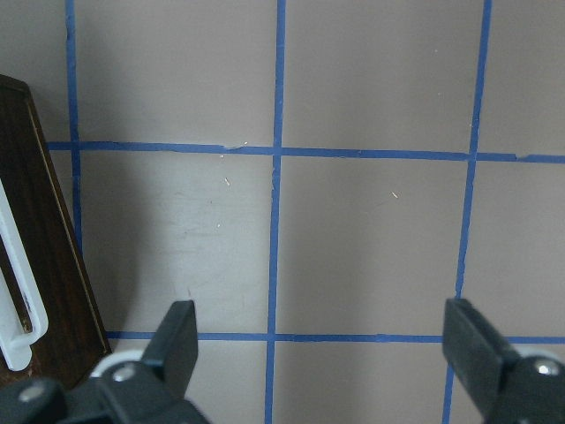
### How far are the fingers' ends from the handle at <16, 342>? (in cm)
about 30.4 cm

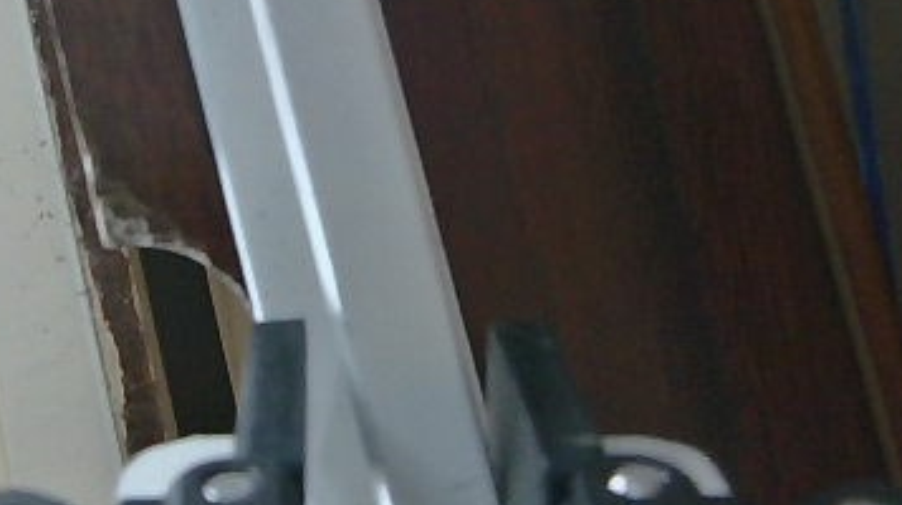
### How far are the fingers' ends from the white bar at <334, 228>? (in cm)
about 2.5 cm

